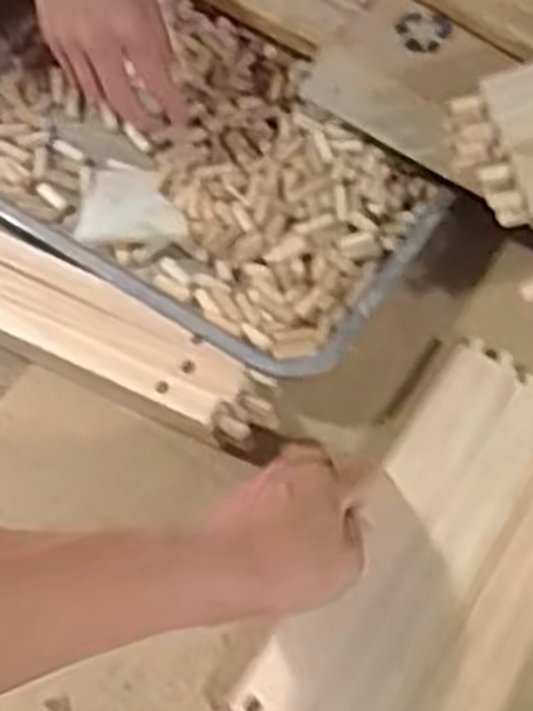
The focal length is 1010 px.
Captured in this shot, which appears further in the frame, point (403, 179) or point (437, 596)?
point (403, 179)

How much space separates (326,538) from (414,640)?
11.3cm

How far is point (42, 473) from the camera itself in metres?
0.709

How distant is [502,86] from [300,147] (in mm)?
193

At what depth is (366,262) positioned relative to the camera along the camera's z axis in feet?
2.392

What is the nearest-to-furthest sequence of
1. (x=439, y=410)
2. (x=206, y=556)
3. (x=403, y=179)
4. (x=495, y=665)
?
1. (x=206, y=556)
2. (x=495, y=665)
3. (x=439, y=410)
4. (x=403, y=179)

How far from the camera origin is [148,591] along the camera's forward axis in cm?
48.5

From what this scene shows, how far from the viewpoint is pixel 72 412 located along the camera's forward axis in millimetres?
718

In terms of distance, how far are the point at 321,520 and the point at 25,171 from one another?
15.67 inches

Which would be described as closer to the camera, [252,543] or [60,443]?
[252,543]

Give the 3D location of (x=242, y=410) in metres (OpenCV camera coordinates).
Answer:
(-0.014, 0.034, 0.667)

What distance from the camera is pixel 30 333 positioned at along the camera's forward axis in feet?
2.297

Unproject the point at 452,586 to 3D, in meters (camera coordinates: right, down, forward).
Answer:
(0.113, 0.137, 0.621)

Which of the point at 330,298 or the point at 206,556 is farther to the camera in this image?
the point at 330,298

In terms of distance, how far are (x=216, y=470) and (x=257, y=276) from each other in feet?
0.465

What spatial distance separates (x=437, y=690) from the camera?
596 millimetres

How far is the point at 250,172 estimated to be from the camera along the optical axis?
768mm

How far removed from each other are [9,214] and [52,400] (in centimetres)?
13.9

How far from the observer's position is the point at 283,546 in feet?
1.736

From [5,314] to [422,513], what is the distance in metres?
0.307

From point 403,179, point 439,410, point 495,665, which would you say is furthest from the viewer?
point 403,179

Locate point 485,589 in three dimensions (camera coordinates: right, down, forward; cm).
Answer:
(13.2, 13.9, 61.8)

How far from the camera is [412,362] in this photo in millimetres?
712
